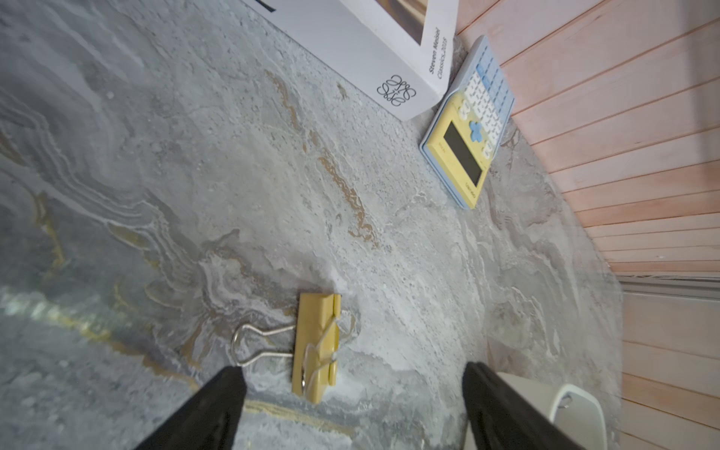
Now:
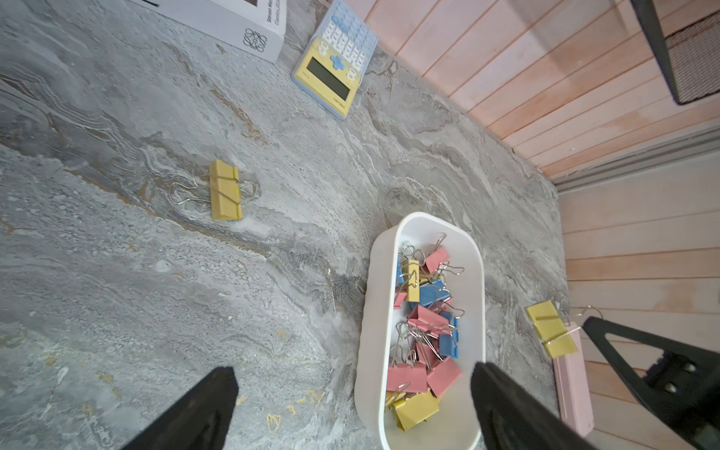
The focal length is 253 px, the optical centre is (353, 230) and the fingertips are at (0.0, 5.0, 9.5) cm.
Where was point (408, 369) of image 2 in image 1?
out of view
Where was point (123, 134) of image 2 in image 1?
[177, 235]
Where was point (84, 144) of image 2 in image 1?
[101, 259]
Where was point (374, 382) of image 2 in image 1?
out of view
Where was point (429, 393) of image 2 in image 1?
out of view
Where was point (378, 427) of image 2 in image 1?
out of view
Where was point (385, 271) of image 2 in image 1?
out of view
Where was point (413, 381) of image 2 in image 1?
out of view
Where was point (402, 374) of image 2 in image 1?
out of view
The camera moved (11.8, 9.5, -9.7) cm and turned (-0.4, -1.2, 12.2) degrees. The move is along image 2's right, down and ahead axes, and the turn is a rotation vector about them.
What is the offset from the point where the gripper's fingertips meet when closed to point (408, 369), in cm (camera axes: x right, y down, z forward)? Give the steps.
In image 1: out of view, so can't triangulate
Depth by eye ~ 28.3 cm
Right of the camera ~ 6.2 cm
Down from the camera ~ 14.6 cm
Offset = (right, down, depth) - fingertips = (6.2, 14.6, 28.3) - (0.0, 5.0, 9.5) = (6.2, 9.6, 18.8) cm
Between the fingers? no
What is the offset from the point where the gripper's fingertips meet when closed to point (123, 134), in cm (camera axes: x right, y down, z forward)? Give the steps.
In image 1: (177, 235)
Lens distortion: small
With the camera's turn undone = (177, 235) rotated by (0.4, 1.2, -12.2) degrees = (190, 269)
Parallax in y = 269 - 134 = 135 px
Pixels from centre = 269 - 230 = 39 px
Depth = (focal length * move down - pixels from centre * move ahead) / parallax = (253 * 9.5 - 39 * (-9.7)) / 135 = (2403.5 - (-378.3)) / 135 = 2781.8 / 135 = 20.6 cm
Right of the camera ~ -18.8 cm
Down from the camera ~ -7.4 cm
Offset = (right, down, depth) - fingertips = (-18.8, -7.4, 20.6) - (0.0, 5.0, 9.5) = (-18.8, -12.4, 11.1) cm
Between the fingers? no
